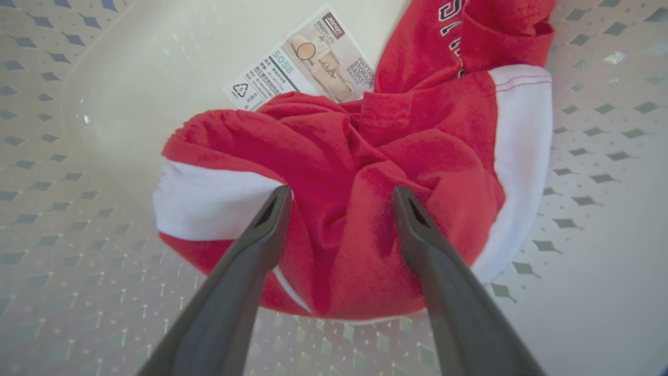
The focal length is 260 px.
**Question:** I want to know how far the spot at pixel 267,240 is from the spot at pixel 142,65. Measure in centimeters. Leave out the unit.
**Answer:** 13.7

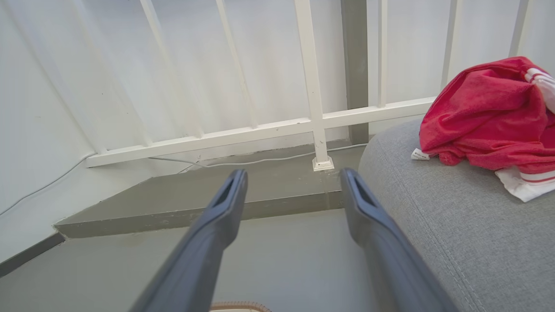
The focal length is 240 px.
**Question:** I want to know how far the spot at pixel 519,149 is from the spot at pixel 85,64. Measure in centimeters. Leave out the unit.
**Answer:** 111.4

